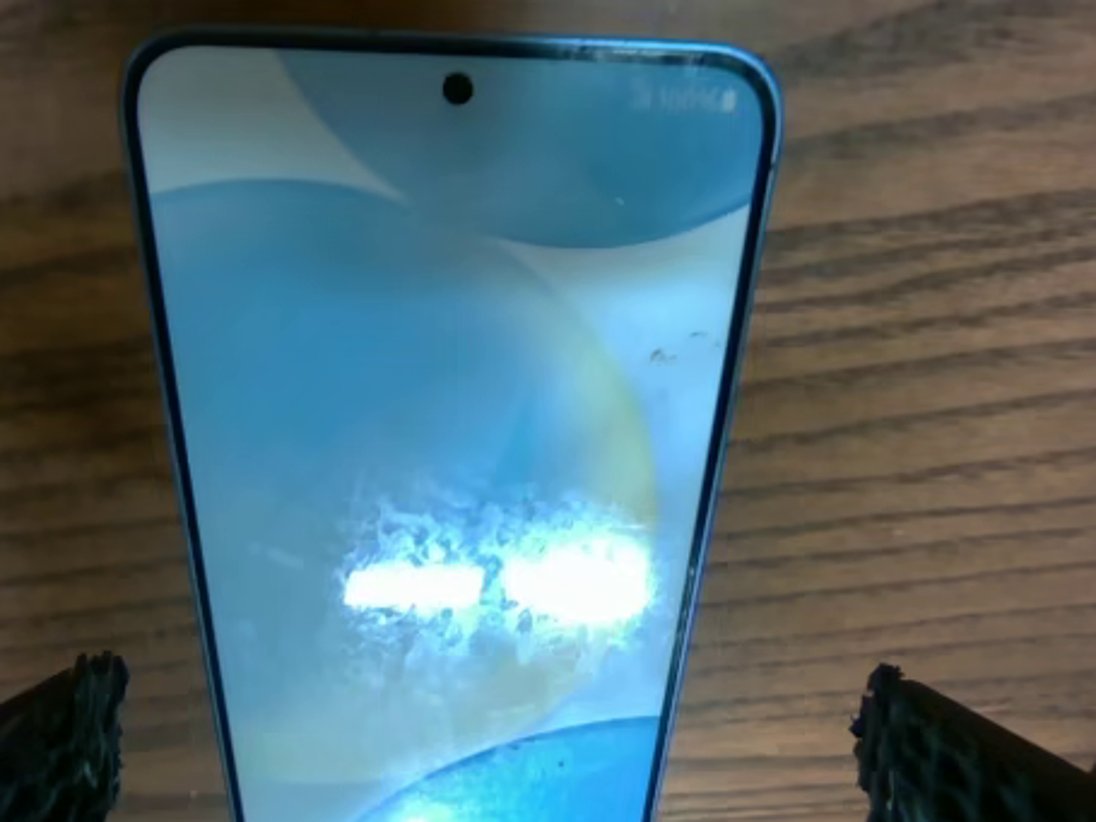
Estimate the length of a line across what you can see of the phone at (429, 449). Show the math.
Physical size ≈ 7.3 cm
Edge pixels: (174, 449), (721, 449)
Size in the image = 721 − 174 = 547 px
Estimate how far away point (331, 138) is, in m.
0.086
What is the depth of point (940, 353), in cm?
11.3
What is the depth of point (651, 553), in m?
0.113
